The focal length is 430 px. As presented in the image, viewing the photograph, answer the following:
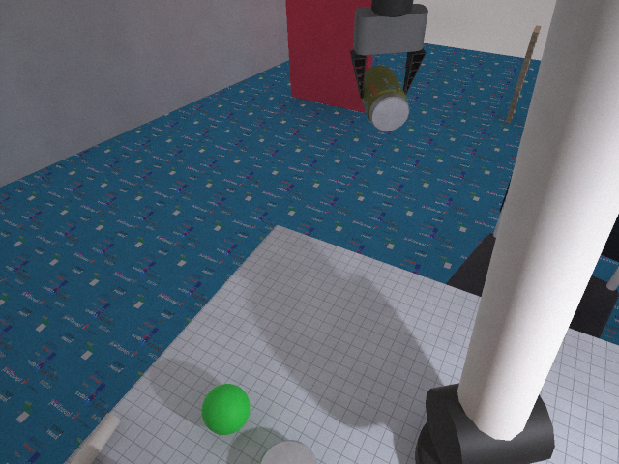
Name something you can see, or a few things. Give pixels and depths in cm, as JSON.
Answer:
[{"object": "ball", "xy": [225, 409], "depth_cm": 62.5}, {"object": "jar", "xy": [384, 99], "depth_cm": 68.4}]

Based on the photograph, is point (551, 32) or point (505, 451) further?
point (505, 451)

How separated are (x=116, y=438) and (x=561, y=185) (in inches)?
27.19

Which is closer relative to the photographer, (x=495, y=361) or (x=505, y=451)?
(x=495, y=361)

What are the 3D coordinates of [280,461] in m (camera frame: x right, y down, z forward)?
(-0.040, 0.318, 0.602)

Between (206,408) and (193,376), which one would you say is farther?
(193,376)

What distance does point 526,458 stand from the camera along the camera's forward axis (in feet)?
1.619

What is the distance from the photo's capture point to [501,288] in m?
0.380

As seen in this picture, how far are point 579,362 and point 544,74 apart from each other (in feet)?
2.076

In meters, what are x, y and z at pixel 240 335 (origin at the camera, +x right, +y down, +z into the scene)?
(-0.127, 0.191, 0.797)

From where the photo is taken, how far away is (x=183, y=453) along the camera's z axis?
2.121 feet

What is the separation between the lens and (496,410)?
0.454 meters

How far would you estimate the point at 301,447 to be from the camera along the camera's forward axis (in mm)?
615

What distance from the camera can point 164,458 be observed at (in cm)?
64.2

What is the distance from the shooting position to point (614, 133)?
271 mm

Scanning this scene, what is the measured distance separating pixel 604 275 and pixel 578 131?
7.031ft

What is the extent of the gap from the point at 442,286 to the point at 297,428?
399 mm

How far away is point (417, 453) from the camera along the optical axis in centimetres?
61.2
